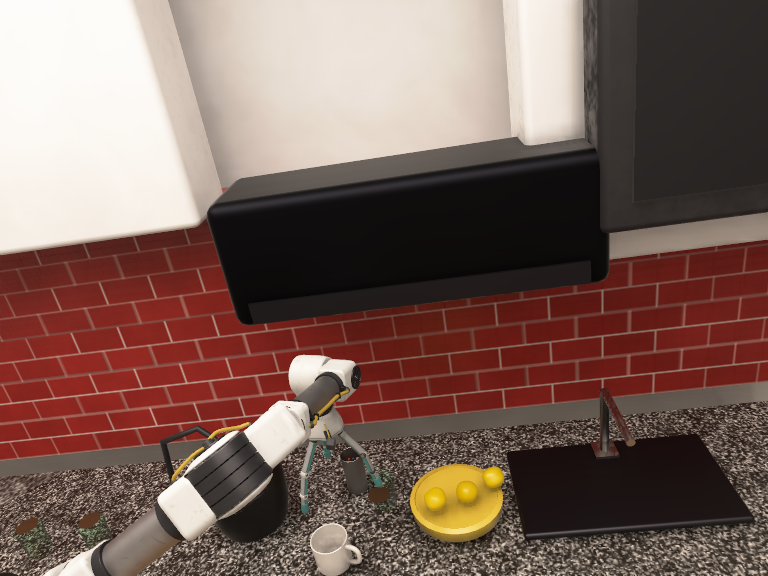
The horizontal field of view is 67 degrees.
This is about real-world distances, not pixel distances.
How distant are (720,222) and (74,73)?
144.9 centimetres

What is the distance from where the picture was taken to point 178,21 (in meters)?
1.506

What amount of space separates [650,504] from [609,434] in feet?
0.936

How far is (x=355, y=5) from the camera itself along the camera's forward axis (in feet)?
4.832

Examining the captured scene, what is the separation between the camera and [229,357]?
178.7cm

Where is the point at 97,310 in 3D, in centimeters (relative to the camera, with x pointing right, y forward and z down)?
(-85.2, 173.5, 6.7)

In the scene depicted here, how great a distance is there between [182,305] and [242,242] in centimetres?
56.4

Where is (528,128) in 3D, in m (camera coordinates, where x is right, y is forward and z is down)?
(0.309, 1.248, -0.341)

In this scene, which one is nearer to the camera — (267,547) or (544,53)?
(544,53)

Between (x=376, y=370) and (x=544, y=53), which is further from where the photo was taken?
(x=376, y=370)

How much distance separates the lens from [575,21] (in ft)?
3.782

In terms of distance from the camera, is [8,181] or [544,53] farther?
[8,181]

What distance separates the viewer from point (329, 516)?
155.5 cm

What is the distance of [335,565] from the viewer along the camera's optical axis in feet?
4.481

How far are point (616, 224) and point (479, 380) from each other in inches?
29.32

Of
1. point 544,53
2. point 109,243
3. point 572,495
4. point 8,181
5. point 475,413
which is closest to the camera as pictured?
point 544,53

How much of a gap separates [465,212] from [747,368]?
1.119 m

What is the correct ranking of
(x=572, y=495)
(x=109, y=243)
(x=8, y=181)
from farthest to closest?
(x=109, y=243)
(x=572, y=495)
(x=8, y=181)

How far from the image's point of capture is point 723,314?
165.5cm

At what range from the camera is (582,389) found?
178.3 centimetres

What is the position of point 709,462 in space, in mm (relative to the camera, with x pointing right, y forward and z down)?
(829, 1485, 444)

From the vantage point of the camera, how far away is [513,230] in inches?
47.95

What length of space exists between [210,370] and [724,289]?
1.518 m
